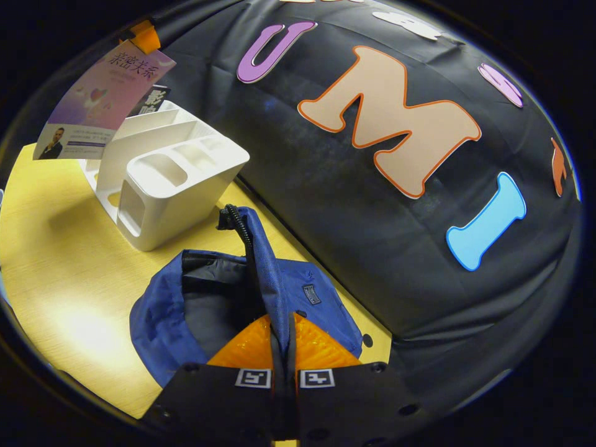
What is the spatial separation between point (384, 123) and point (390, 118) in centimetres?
2.1

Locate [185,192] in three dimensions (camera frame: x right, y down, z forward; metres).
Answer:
(-0.151, -0.050, 0.236)

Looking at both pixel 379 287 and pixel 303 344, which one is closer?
pixel 303 344

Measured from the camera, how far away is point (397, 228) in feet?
1.46

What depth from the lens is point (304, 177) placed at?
50.4cm

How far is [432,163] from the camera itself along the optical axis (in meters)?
0.35

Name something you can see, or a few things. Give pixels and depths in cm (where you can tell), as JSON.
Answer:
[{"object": "blue schoolbag", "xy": [166, 323]}, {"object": "dark book", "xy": [156, 100], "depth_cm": 28.6}, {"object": "black cloth wall", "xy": [321, 205], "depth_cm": 51.4}, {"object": "yellow table", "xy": [67, 279]}, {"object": "bookshelf", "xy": [166, 179], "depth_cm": 24.6}]

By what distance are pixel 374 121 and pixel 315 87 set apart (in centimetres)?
17.5

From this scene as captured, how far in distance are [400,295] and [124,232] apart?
0.68 m

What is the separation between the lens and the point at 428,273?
17.30 inches

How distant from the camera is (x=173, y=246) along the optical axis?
0.31 meters

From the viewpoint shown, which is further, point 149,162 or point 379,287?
point 379,287

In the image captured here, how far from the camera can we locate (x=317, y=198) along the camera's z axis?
1.679 feet

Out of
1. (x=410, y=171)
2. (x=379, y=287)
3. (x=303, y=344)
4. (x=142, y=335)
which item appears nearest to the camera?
(x=303, y=344)

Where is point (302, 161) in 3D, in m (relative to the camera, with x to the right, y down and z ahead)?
(0.013, -0.181, 0.486)

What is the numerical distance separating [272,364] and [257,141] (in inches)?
22.28

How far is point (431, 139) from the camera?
1.056 ft

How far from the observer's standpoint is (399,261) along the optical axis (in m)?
0.47
